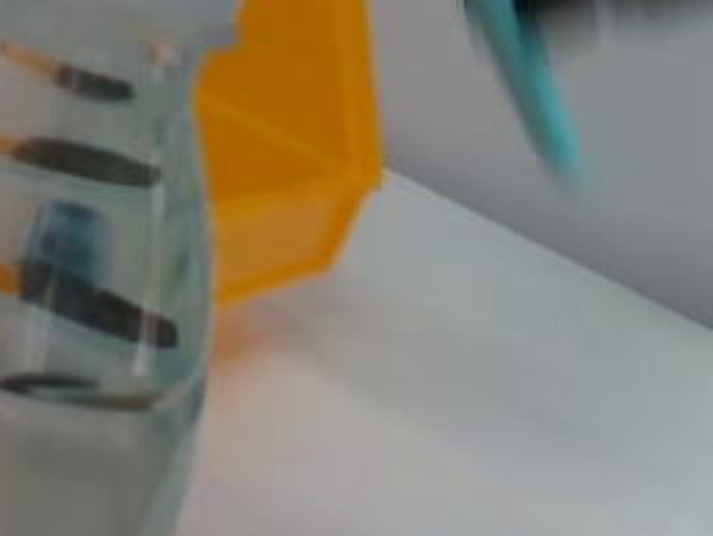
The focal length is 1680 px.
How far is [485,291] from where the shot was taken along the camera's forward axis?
718mm

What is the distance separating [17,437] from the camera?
0.538 feet

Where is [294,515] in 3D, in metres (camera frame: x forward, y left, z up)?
(0.452, 0.016, -0.066)

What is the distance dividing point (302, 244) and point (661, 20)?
356mm

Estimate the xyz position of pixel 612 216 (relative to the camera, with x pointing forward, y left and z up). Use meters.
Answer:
(0.857, -0.131, 0.026)

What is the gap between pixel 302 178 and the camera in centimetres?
56.3

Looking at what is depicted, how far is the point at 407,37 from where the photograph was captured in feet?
2.862

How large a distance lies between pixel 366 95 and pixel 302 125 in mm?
24

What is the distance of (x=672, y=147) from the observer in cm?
84.2

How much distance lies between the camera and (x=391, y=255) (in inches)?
28.11

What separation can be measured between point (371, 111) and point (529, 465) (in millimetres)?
130

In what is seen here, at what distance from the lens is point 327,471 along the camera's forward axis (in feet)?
1.598

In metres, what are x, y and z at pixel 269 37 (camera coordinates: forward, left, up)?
(0.565, 0.029, 0.078)

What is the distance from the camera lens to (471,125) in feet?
2.855

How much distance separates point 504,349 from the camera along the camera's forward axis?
652 millimetres
